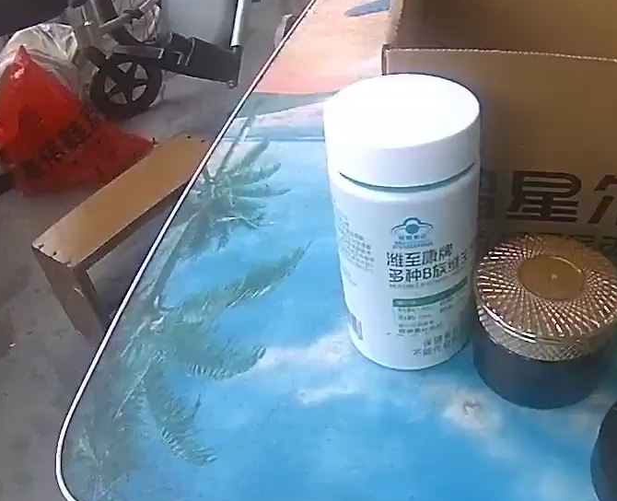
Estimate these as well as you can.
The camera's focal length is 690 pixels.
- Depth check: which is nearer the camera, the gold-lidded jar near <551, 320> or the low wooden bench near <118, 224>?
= gold-lidded jar
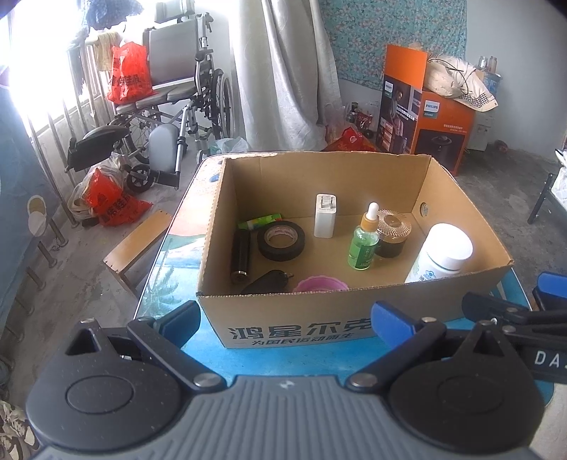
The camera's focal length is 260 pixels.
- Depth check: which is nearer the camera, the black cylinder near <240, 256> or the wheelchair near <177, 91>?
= black cylinder
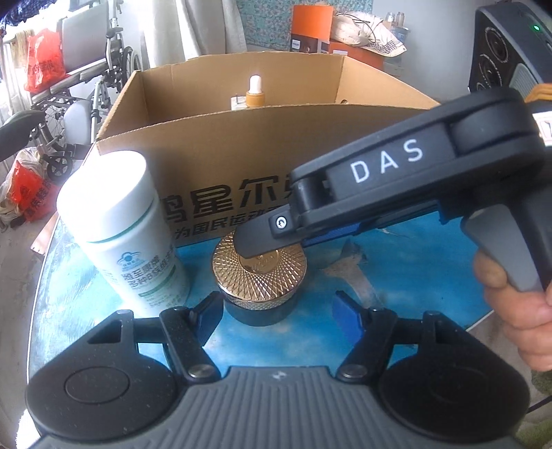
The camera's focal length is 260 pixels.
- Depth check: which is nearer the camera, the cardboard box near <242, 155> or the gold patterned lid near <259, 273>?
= gold patterned lid
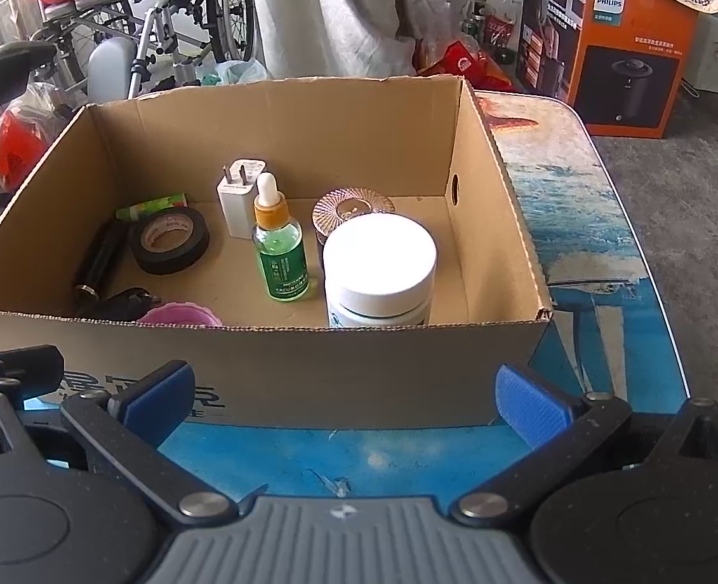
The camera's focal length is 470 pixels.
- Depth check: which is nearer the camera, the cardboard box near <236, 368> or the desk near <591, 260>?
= cardboard box
